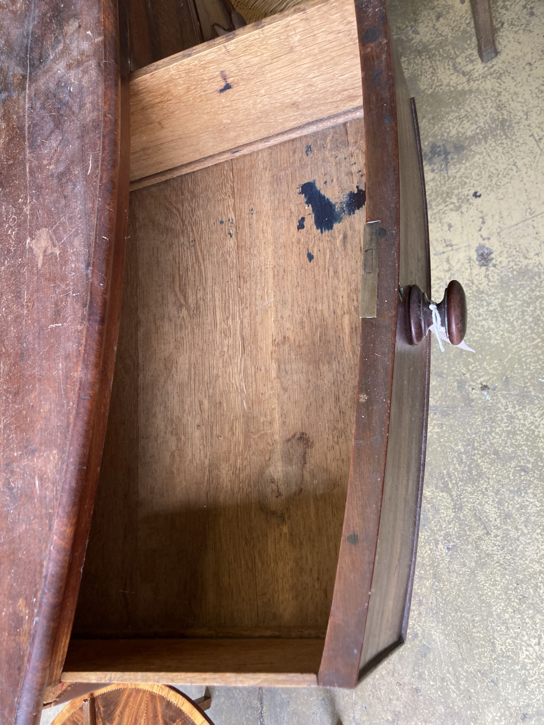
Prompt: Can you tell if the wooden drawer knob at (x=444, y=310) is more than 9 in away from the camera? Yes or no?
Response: yes

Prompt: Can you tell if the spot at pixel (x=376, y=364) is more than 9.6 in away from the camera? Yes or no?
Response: yes

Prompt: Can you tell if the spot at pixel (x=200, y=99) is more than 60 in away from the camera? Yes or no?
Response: no

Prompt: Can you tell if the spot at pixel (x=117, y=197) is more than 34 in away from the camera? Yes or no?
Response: no

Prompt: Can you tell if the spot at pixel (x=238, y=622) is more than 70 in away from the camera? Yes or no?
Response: no

